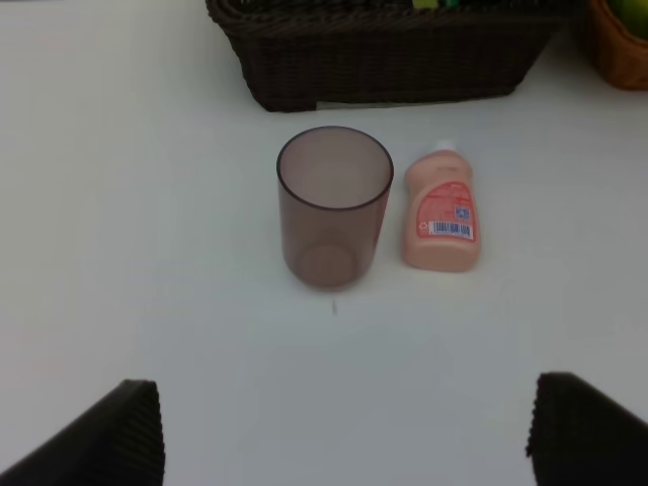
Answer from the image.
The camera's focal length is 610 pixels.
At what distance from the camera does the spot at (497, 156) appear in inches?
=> 20.1
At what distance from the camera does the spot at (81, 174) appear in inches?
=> 18.6
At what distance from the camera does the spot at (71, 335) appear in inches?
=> 15.4
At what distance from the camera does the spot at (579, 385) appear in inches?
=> 4.4
